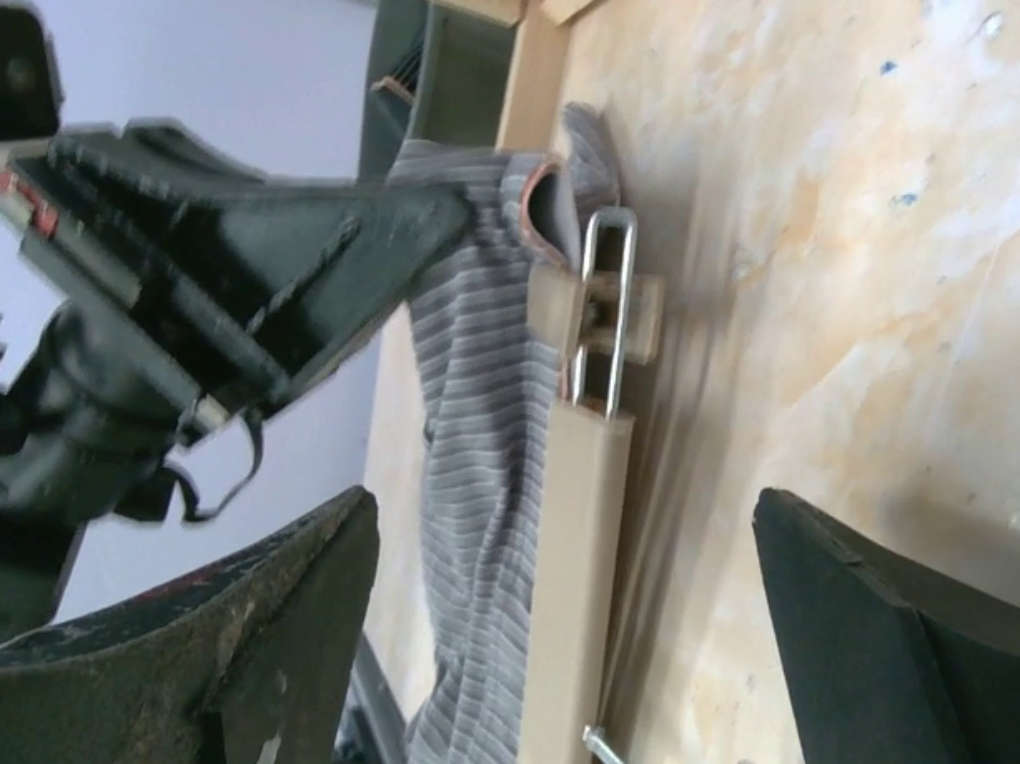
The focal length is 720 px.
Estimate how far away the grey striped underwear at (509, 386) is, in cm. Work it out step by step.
Real size ≈ 18.0 cm
Opposite edges: (502, 154), (520, 711)
Size in the image = sqrt((520 - 502)^2 + (711 - 154)^2) = 557 px
Distance from the camera = focal length * real size / size in the image = 720 * 18.0 / 557 = 23.3 cm
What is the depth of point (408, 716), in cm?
49.2
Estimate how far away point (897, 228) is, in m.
0.155
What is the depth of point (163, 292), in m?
0.216
